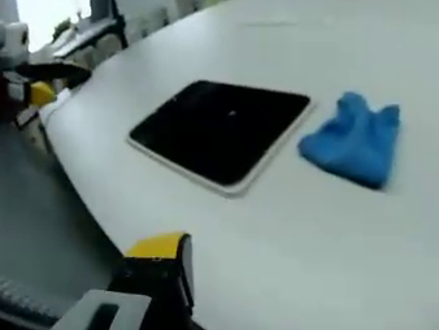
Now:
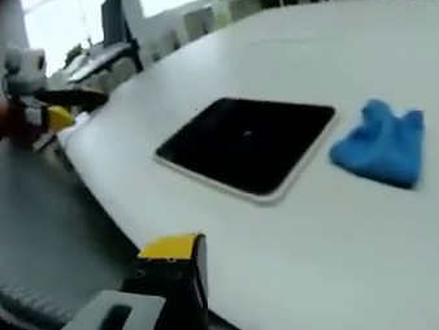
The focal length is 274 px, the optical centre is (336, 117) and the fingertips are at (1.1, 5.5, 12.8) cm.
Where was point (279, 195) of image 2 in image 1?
[245, 187]
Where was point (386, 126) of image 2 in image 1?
[360, 120]
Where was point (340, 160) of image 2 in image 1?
[310, 154]
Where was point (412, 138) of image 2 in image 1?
[386, 135]
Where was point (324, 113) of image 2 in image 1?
[298, 102]
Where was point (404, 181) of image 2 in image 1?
[373, 180]
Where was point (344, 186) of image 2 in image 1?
[312, 181]
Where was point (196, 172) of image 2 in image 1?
[167, 157]
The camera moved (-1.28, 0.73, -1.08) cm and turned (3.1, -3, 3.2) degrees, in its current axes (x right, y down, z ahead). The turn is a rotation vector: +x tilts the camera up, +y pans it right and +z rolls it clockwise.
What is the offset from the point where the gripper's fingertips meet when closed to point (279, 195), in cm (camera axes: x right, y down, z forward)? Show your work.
In image 1: (245, 187)
Lens distortion: too large to triangulate
Depth ~ 23.9 cm
Right of the camera ~ -5.2 cm
Down from the camera ~ 7.2 cm
Offset = (right, down, depth) - fingertips = (-5.2, 7.2, 23.9) - (1.1, 5.5, 12.8) = (-6.3, 1.7, 11.1) cm
Between the fingers? no
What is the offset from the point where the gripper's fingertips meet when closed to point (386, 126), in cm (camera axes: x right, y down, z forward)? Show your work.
In image 1: (360, 120)
Lens distortion: small
With the camera's turn undone = (360, 120) rotated by (-3.1, 3, -3.2) degrees = (375, 133)
Parallax in x = 375 - 386 = -11 px
Pixels from centre = 375 - 336 = 39 px
Depth = (focal length * move right - pixels from centre * move ahead) / parallax = (274 * (-1.28) - 39 * (-1.08)) / (-11) = (-350.72 - (-42.12)) / (-11) = -308.6 / (-11) = 28.1 cm
Right of the camera = (x - centre x) * depth / focal length = (386 - 336) * 28.1 / 274 = 5.1 cm
Down from the camera = (y - centre y) * depth / focal length = (126 - 117) * 28.1 / 274 = 0.9 cm
Offset = (right, down, depth) - fingertips = (5.1, 0.9, 28.1) - (1.1, 5.5, 12.8) = (4.0, -4.6, 15.3) cm
Between the fingers? no
